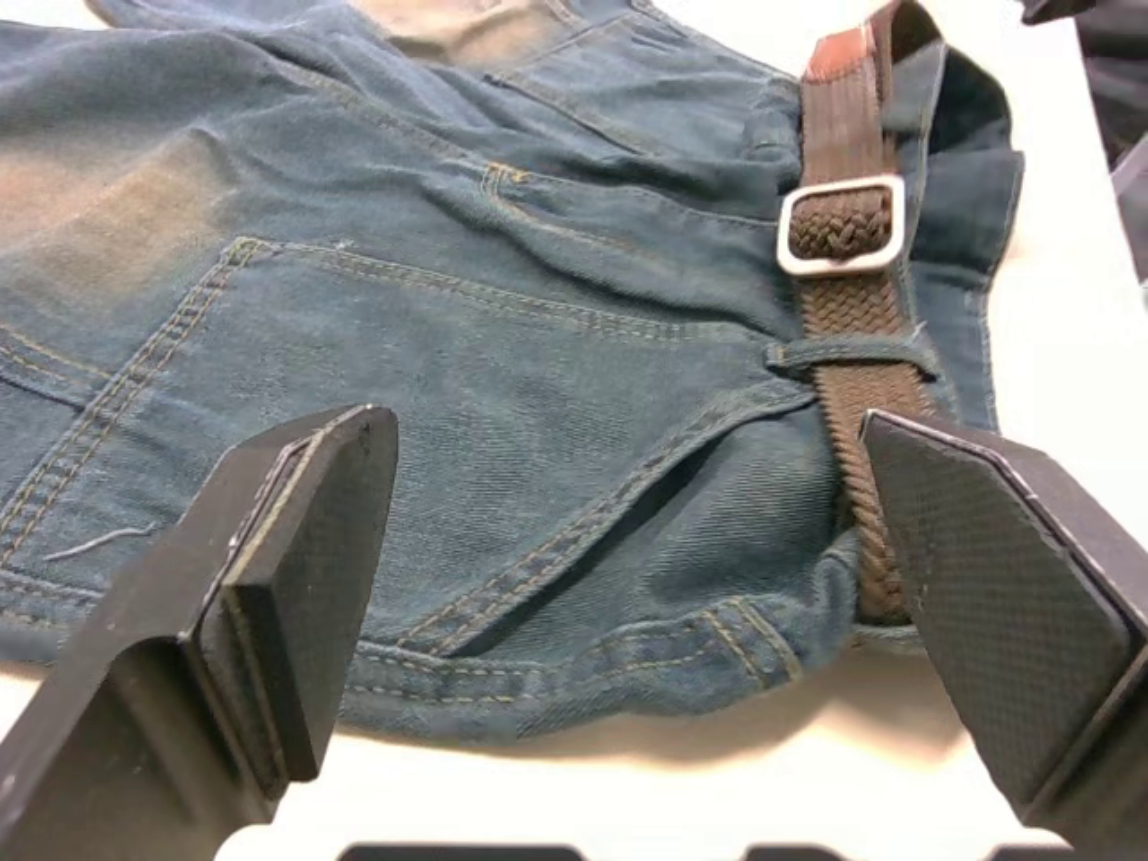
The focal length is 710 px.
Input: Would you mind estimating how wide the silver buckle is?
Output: roughly 4.4 cm
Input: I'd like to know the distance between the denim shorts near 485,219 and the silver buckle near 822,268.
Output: roughly 13.2 cm
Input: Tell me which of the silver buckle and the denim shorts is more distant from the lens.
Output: the denim shorts
